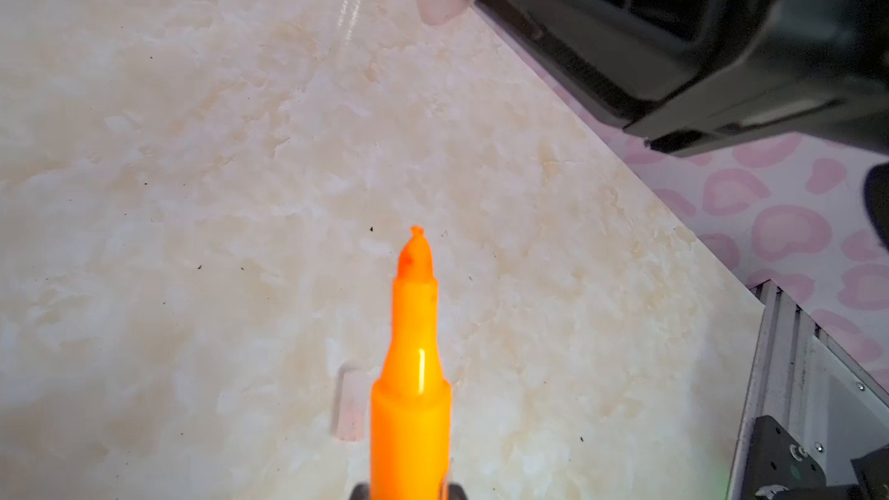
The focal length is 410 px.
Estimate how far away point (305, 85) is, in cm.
36.3
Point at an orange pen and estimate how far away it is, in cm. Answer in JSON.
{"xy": [410, 391], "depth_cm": 6.9}
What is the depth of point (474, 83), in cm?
46.8
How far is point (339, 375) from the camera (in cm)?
25.6
